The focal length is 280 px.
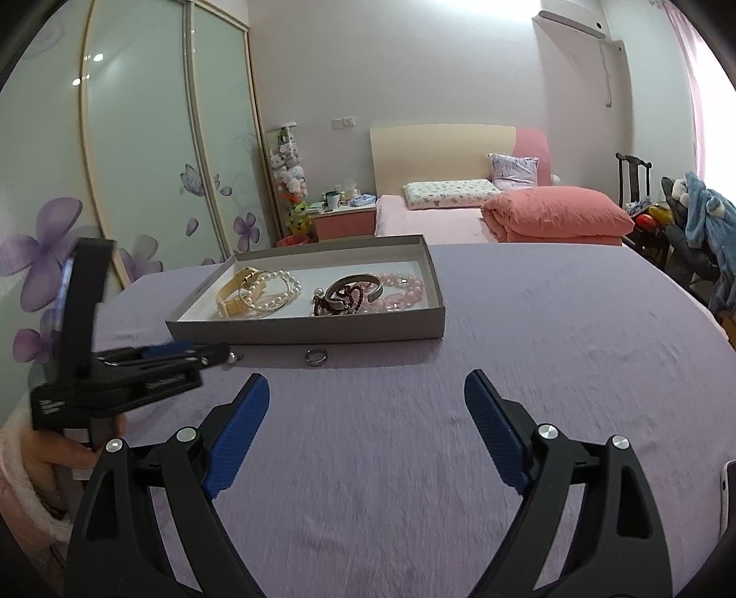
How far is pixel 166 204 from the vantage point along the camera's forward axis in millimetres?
1055

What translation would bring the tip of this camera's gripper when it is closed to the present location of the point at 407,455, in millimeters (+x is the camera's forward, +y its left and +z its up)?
(36, -25, -66)

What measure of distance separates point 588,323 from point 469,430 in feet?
0.635

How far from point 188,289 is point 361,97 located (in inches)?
80.73

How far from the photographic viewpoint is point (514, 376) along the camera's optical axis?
0.679 feet

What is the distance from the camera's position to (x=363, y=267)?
1.369 ft

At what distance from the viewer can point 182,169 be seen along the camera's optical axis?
3.742 feet

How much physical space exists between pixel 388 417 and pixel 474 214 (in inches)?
64.14

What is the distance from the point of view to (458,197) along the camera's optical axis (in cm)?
167.2

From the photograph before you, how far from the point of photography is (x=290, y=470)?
162 millimetres

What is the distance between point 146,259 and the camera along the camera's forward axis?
3.101ft

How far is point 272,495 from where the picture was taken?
14.5 cm

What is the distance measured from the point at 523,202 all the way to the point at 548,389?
1.101 m

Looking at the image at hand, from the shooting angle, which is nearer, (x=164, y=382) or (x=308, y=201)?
(x=164, y=382)

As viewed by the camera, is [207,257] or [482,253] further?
[207,257]

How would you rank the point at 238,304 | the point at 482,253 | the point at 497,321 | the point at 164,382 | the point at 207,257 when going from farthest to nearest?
the point at 207,257
the point at 482,253
the point at 238,304
the point at 497,321
the point at 164,382

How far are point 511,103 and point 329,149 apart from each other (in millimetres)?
1550

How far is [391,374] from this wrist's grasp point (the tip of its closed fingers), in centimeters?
10.9

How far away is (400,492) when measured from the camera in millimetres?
143

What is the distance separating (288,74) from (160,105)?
1.236 m

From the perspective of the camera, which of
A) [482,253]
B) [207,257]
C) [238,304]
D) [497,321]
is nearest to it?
[497,321]

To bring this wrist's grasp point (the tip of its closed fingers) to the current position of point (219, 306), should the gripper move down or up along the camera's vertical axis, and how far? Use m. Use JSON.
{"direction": "up", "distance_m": 0.027}

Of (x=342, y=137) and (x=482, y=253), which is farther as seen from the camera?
(x=342, y=137)

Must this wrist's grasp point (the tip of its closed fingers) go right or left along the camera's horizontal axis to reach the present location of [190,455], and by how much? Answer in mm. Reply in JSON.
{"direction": "left", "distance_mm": 51}

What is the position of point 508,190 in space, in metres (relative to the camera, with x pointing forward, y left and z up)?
(1.740, -0.998, 0.772)

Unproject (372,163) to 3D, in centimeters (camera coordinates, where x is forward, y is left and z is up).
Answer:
(205.7, -3.8, 106.2)

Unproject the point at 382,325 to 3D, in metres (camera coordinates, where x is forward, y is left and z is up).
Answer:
(0.256, -0.013, -0.024)
